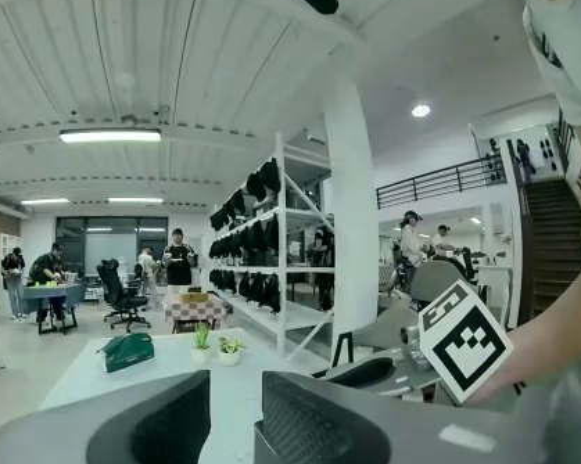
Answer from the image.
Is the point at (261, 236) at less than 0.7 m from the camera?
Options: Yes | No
No
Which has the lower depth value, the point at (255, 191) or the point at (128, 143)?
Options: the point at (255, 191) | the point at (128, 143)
the point at (255, 191)
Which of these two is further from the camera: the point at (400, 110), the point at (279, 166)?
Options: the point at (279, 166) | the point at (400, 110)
the point at (400, 110)
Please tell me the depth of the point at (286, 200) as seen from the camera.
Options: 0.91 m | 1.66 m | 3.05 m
1.66 m
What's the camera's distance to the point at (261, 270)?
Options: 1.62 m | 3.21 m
1.62 m
